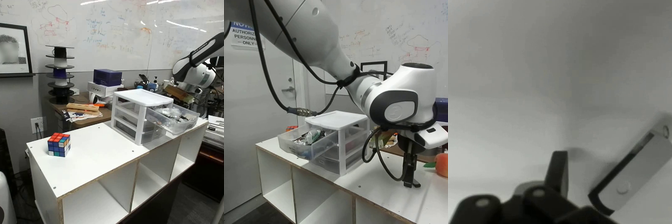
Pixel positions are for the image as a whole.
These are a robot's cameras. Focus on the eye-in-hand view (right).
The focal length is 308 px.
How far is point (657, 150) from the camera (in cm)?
16.9
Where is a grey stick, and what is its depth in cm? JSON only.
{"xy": [636, 174], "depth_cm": 17.2}
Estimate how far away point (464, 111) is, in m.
0.14
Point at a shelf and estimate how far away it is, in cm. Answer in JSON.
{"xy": [450, 134], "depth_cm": 14.3}
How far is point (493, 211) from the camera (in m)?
0.10
